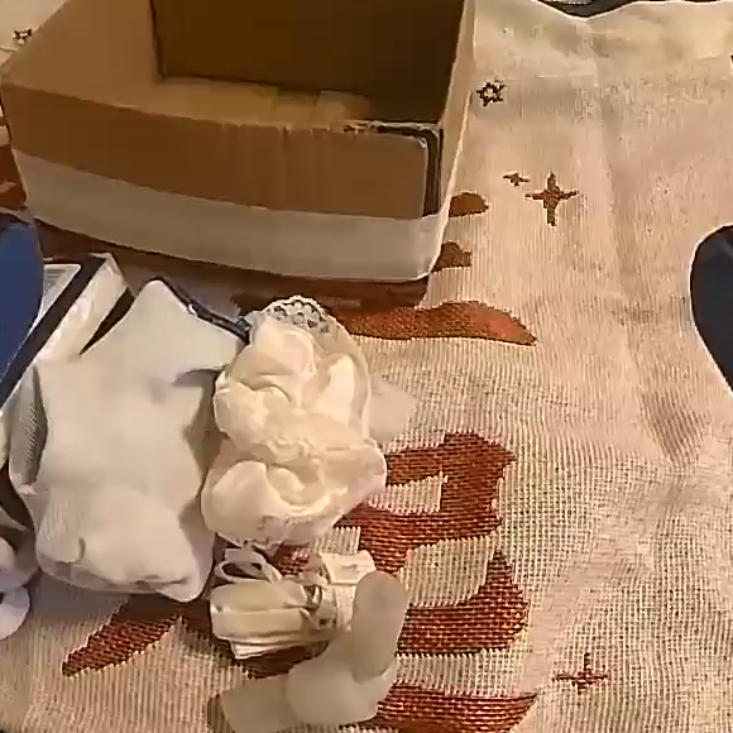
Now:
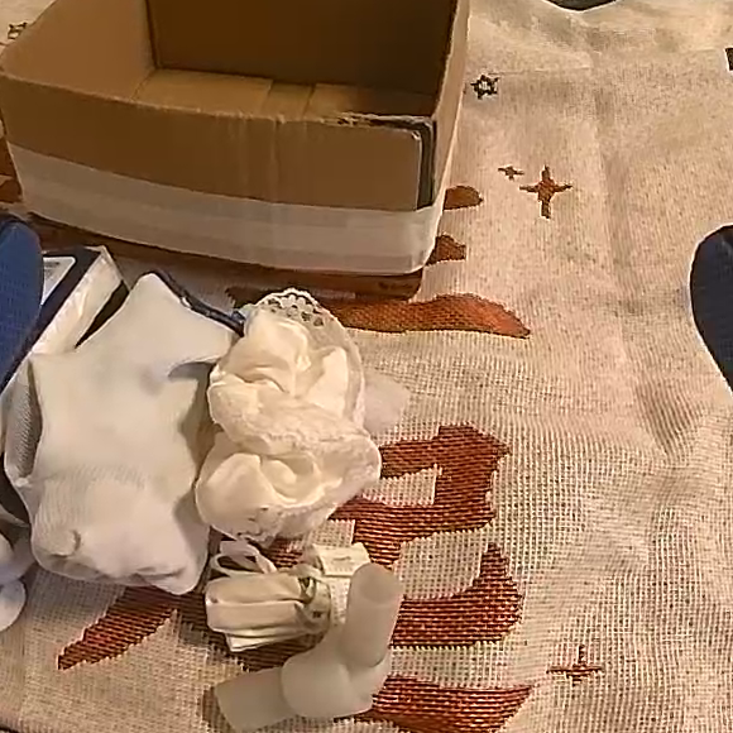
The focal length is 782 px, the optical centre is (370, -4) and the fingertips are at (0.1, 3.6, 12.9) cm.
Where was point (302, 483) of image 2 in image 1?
[309, 491]
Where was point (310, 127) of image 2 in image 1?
[316, 134]
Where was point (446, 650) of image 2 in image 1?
[452, 658]
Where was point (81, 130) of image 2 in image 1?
[87, 137]
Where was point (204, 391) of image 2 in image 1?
[209, 398]
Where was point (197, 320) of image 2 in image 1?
[203, 327]
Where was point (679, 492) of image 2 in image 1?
[685, 500]
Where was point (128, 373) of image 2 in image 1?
[134, 380]
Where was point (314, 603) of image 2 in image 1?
[320, 611]
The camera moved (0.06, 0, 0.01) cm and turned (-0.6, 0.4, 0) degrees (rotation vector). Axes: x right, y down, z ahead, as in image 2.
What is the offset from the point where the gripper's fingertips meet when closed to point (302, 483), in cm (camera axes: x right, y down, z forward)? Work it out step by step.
In image 1: (309, 491)
Lens distortion: too large to triangulate
Estimated depth: about 21.4 cm
Right of the camera: about -2.2 cm
Down from the camera: about 15.5 cm
From the fingertips = (right, down, depth) - fingertips = (-2.2, 15.5, 21.4) - (0.1, 3.6, 12.9) = (-2.3, 11.9, 8.5) cm
Would the fingertips close on that exact spot? no
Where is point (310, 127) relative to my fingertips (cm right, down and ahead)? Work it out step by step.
In image 1: (316, 134)
Lens distortion: small
With the camera's turn undone = (316, 134) rotated by (0.6, -0.4, 0) degrees = (311, 126)
Disparity in x = 311 - 310 = 1 px, too small to triangulate
Estimated depth: about 32.0 cm
Right of the camera = (x - centre x) * depth / focal length = (310 - 370) * 32.0 / 782 = -2.5 cm
Down from the camera = (y - centre y) * depth / focal length = (127 - (-4)) * 32.0 / 782 = 5.4 cm
From the fingertips = (right, down, depth) - fingertips = (-2.5, 5.4, 32.0) - (0.1, 3.6, 12.9) = (-2.6, 1.8, 19.1) cm
Would the fingertips close on that exact spot? no
